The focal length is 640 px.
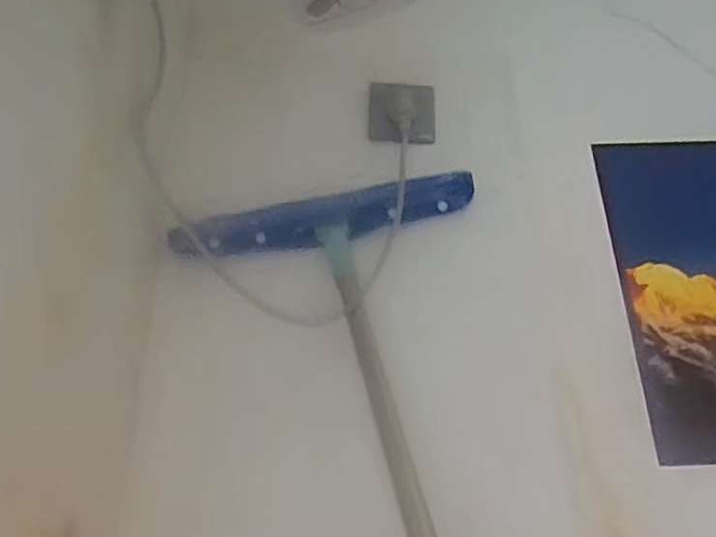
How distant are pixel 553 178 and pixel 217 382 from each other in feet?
1.555

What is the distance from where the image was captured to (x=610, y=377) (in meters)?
0.687

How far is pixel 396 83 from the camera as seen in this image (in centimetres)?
83.9

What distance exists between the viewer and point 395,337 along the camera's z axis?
728 millimetres

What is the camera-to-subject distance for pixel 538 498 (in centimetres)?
66.2

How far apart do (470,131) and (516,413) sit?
1.178 feet

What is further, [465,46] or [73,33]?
[465,46]

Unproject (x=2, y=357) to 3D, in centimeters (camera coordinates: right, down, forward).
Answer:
(-24.0, 6.0, 44.0)

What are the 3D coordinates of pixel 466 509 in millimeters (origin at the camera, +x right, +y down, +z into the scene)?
(114, 253, 674)

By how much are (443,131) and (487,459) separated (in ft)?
1.333

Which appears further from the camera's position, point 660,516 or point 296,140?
point 296,140

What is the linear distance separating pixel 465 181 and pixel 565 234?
0.439 ft

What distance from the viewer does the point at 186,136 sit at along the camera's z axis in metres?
0.818

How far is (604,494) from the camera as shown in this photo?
64.8 centimetres

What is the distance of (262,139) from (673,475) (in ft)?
2.003

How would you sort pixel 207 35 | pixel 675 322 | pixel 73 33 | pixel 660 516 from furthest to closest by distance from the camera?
pixel 207 35 → pixel 675 322 → pixel 660 516 → pixel 73 33

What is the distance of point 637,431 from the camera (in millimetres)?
665

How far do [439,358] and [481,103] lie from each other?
346 mm

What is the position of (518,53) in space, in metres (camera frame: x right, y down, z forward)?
(0.212, -0.284, 0.845)

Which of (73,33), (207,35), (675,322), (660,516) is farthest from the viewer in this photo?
(207,35)

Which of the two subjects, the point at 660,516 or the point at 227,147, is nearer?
the point at 660,516

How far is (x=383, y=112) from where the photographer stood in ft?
2.688

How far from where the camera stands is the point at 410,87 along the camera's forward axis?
0.809 metres
